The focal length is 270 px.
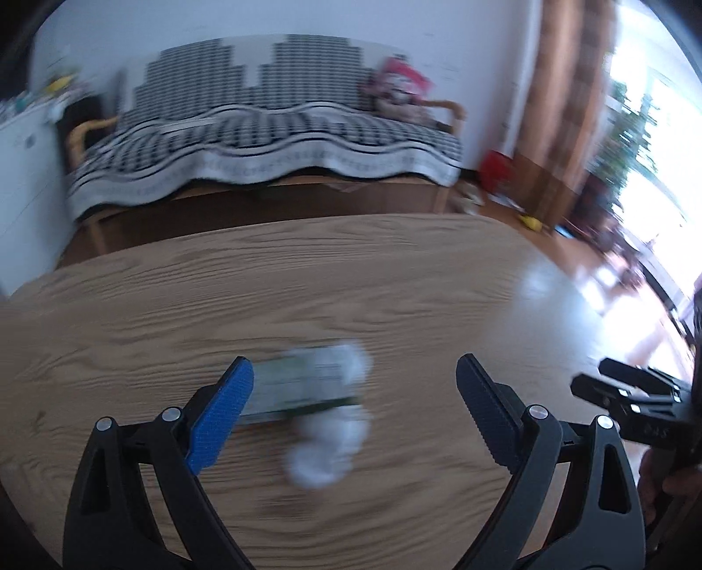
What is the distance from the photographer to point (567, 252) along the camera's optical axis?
1485mm

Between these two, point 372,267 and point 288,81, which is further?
point 288,81

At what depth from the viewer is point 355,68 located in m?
1.106

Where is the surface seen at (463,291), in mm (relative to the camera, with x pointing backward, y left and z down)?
(-364, -160, 11)

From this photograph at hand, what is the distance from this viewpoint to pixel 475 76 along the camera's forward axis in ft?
4.641

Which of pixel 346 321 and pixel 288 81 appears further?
pixel 288 81

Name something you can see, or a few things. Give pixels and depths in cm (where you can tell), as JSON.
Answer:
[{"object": "curtain", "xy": [566, 105]}, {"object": "green wrapper", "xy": [299, 386], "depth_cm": 20.0}, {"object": "sofa", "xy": [272, 132], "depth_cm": 80.0}, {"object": "wooden table", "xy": [351, 272], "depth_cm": 36.3}]

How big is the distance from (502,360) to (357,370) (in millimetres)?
187

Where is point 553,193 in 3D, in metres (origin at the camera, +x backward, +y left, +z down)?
(-1.486, -1.475, -0.663)

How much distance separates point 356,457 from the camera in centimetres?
19.7

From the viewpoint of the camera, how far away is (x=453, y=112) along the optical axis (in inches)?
39.18

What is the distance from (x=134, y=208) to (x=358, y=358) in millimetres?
999

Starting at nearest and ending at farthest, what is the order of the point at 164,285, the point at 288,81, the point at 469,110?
1. the point at 164,285
2. the point at 288,81
3. the point at 469,110

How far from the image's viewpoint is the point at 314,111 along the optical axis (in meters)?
1.097

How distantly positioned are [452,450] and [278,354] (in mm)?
196

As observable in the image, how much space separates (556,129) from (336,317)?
2.161 m

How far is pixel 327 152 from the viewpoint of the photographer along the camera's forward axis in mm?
867

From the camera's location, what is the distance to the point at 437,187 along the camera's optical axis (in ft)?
4.016
